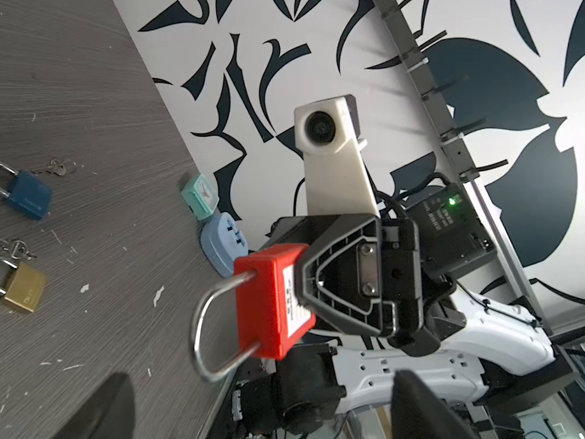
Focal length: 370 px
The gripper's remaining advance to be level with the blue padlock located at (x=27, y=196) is 25.2 centimetres.
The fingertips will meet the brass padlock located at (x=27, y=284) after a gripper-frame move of 19.8 centimetres left, 12.9 centimetres down and 19.1 centimetres forward.
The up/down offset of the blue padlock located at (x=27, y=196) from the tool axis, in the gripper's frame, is 8.1 centimetres down.
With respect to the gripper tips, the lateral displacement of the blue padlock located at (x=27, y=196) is 21.8 centimetres left.
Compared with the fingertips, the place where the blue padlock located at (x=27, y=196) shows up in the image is higher.
